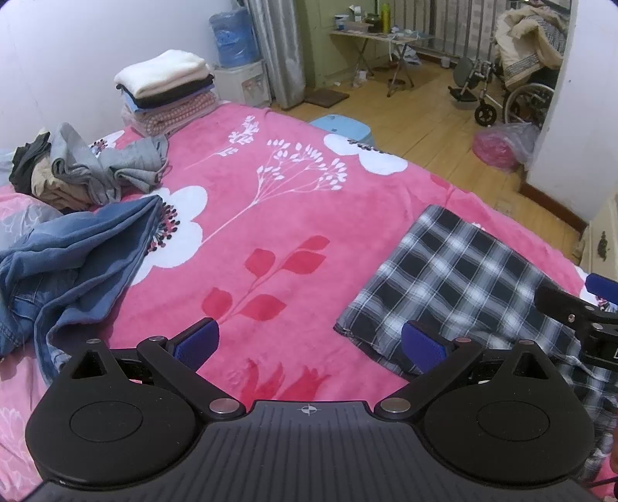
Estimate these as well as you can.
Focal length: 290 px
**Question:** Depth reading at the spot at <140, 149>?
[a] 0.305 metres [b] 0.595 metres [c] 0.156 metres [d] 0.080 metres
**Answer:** b

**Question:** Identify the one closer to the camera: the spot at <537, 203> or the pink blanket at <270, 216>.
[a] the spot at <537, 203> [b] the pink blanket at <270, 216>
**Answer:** b

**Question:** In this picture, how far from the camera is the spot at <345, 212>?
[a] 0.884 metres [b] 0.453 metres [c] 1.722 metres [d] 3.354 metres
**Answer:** b

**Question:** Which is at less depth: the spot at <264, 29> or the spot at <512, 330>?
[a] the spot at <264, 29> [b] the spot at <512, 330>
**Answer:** b

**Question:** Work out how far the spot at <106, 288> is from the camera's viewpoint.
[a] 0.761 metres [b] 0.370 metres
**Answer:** b

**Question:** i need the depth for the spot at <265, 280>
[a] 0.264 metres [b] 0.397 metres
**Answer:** b

